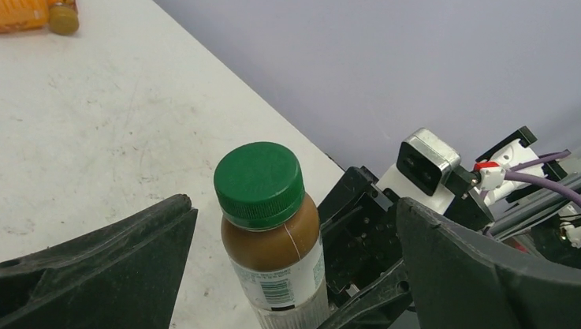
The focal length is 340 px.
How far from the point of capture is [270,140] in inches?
27.77

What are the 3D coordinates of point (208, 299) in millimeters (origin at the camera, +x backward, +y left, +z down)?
(-444, 105, 174)

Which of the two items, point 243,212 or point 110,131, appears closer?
point 243,212

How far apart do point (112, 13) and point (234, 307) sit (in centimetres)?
58.4

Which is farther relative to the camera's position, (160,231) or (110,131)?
(110,131)

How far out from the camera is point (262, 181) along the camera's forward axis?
0.148 meters

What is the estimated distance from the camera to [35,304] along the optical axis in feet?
0.212

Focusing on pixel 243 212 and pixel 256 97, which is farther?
pixel 256 97

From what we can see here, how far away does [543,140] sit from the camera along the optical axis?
688mm

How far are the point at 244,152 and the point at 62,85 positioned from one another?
481mm

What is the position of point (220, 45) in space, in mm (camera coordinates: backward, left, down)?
(-809, 165, -281)

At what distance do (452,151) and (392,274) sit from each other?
0.104m

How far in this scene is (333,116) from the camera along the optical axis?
793 millimetres

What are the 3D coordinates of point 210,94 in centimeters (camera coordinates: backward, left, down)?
(-68.3, 15.7, -13.9)

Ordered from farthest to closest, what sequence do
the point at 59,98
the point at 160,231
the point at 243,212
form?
the point at 59,98 > the point at 243,212 > the point at 160,231

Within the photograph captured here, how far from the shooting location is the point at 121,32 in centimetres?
64.2

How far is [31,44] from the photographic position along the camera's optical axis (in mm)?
521

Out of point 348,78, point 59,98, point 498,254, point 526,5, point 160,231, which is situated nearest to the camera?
point 498,254

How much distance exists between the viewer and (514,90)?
0.650m

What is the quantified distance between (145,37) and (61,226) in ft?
1.374

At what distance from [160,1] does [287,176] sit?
825 mm

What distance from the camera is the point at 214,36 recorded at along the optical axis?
0.804 meters

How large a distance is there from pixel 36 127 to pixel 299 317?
17.27 inches
